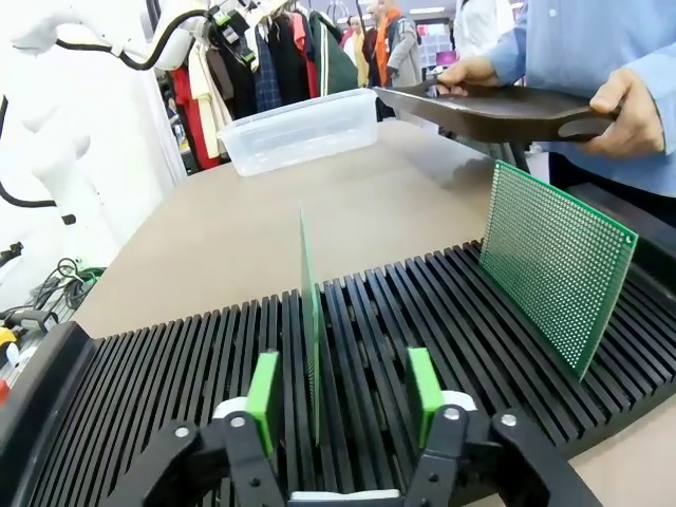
further back: the rack at (160,370) or the point at (477,443): the rack at (160,370)
estimated depth of the point at (273,300): 28 centimeters
estimated depth of the point at (365,72): 324 centimeters
